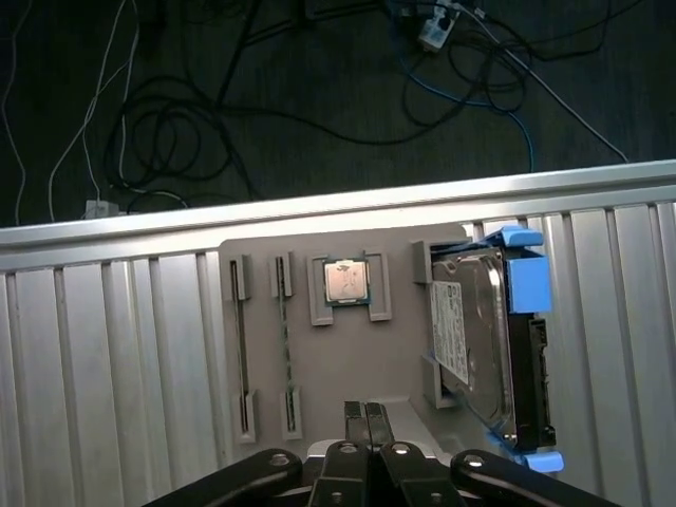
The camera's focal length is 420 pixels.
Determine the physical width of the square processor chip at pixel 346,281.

3.3 cm

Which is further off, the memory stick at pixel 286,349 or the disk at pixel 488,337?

the memory stick

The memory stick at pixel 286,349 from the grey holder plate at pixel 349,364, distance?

5.3 cm

